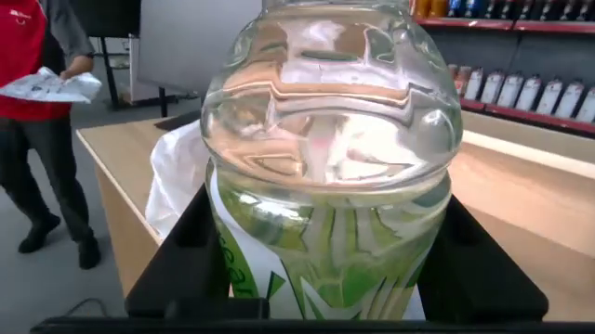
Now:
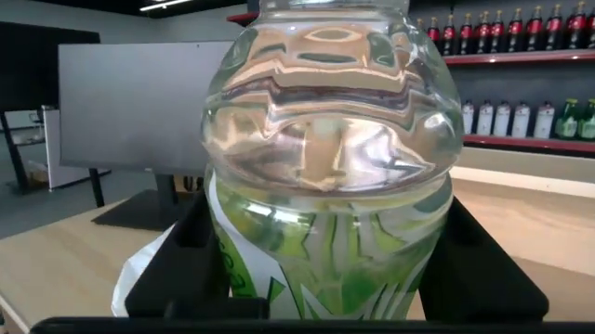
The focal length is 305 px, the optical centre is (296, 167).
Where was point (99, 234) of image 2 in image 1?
[157, 133]
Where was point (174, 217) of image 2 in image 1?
hidden
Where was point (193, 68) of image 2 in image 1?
[233, 16]
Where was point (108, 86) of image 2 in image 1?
[173, 26]
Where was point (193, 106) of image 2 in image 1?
[230, 47]
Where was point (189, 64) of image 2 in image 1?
[230, 12]
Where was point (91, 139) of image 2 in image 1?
[160, 66]
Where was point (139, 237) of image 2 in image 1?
hidden
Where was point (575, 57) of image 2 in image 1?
out of view
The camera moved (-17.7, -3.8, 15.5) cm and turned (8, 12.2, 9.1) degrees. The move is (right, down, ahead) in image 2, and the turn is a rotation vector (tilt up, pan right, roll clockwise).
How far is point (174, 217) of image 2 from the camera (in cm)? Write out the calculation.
Match in image 1: hidden, so can't triangulate
Depth ≈ 67.8 cm
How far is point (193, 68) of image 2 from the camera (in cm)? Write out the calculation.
Match in image 1: (233, 16)
Lens distortion: small
Without the rotation = (233, 16) rotated by (-8, -12.2, -9.1) degrees = (146, 74)
Parallax in x = 146 - 193 = -47 px
Pixels from centre = 146 - 296 = -150 px
Depth = (focal length * move right - pixels from centre * move ahead) / parallax = (305 * (-17.7) - (-150) * 15.5) / (-47) = (-5398.5 - (-2325)) / (-47) = -3073.5 / (-47) = 65.4 cm
